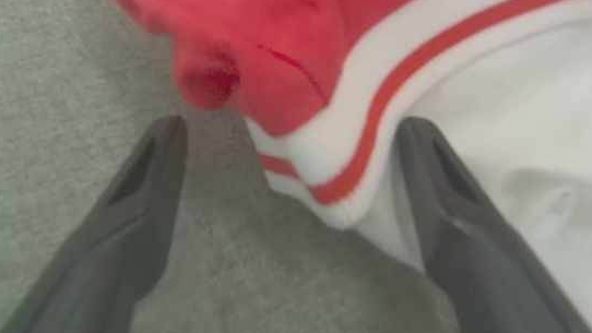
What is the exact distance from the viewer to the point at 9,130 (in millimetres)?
116

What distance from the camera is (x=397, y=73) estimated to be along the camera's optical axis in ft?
0.319

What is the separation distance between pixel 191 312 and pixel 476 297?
51mm

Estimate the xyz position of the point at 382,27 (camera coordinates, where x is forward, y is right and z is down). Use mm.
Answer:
(95, 16, -25)

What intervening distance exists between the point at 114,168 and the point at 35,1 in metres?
0.064

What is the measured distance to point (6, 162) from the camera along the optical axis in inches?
4.38

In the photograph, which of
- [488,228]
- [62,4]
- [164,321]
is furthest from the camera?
[62,4]

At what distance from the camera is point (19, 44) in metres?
0.131

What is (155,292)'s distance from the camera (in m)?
0.103

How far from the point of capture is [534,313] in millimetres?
70

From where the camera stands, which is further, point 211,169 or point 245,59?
point 211,169

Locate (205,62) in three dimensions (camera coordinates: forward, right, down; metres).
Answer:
(0.088, -0.015, -0.017)

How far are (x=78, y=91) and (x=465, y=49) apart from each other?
8.8 cm

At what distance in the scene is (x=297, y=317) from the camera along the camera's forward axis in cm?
10.6

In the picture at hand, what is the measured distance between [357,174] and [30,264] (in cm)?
6.2

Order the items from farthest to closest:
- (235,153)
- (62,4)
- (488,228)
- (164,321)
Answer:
1. (62,4)
2. (235,153)
3. (164,321)
4. (488,228)

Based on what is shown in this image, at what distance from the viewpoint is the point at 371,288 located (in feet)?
0.367

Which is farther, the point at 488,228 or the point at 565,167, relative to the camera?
the point at 565,167

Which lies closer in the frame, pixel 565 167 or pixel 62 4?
pixel 565 167

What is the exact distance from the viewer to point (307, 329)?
0.105m

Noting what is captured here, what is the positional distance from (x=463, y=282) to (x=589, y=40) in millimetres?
61

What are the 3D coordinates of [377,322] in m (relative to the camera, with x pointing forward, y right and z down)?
(0.108, 0.015, 0.029)

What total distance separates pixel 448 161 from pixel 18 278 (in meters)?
0.079
